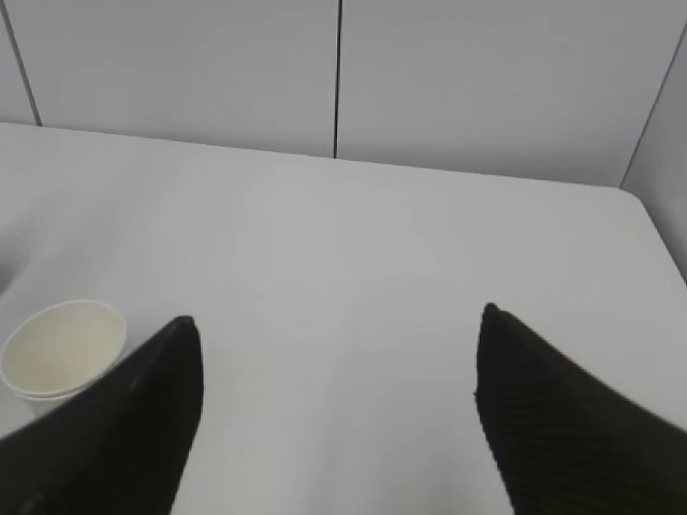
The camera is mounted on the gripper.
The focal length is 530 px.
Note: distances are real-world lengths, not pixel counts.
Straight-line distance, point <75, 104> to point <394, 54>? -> ~412 mm
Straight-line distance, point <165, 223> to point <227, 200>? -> ~74 mm
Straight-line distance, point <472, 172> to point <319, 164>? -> ~205 mm
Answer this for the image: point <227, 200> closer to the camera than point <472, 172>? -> yes
